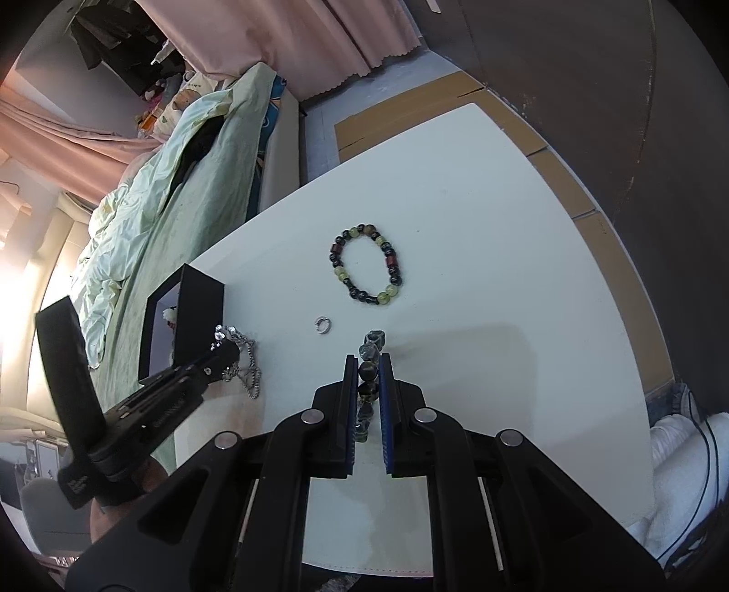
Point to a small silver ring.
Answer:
(323,324)

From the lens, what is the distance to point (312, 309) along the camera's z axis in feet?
0.75

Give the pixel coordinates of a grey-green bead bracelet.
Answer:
(370,360)

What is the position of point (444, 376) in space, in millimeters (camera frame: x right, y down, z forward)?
(48, 51, 160)

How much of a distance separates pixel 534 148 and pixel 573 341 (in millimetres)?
812

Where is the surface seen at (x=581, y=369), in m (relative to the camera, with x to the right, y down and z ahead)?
(0.121, 0.043, 0.118)

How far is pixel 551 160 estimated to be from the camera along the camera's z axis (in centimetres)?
61.9

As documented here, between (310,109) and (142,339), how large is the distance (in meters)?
1.66

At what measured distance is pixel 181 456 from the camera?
0.24m

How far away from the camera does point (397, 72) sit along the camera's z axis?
3.847 ft

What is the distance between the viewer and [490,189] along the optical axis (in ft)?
0.61

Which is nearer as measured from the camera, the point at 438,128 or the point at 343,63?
the point at 438,128

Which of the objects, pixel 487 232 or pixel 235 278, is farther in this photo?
pixel 235 278

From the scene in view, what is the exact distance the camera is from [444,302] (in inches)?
6.96

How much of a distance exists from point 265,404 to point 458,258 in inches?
7.61

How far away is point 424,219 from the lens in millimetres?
207

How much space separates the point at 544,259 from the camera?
151mm

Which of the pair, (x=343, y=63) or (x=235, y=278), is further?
(x=343, y=63)

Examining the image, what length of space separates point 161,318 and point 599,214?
0.92 meters
